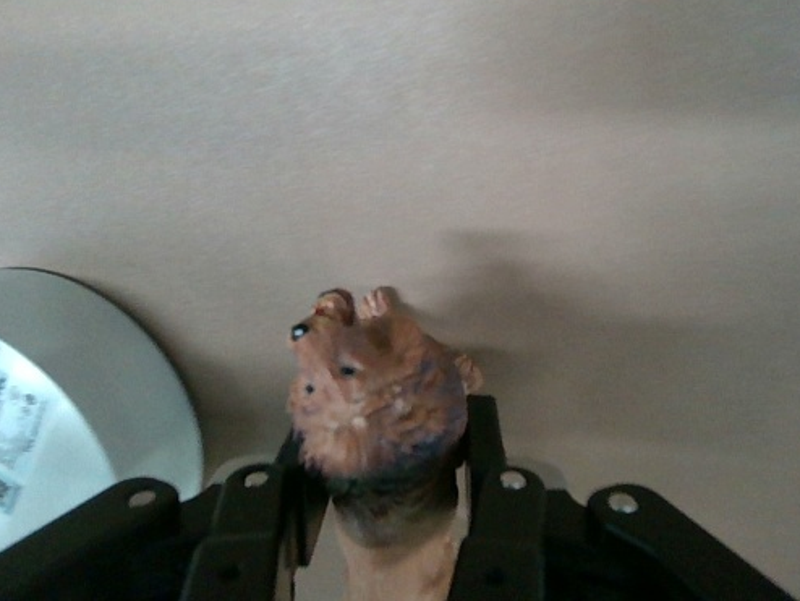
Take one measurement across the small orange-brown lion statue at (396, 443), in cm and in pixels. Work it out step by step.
Actual size ~ 3.1 cm
Edge pixels: (302, 443), (459, 443)
Size in the image = 459 - 302 = 157 px
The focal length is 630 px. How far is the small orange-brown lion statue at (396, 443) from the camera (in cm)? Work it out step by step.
Depth = focal length * actual size / size in the image = 630 * 3.1 / 157 = 12.4 cm
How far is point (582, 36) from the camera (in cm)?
15.5
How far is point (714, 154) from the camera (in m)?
0.155
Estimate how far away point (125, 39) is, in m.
0.181
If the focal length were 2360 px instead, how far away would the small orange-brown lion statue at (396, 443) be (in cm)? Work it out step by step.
Depth = focal length * actual size / size in the image = 2360 * 3.1 / 157 = 46.6 cm
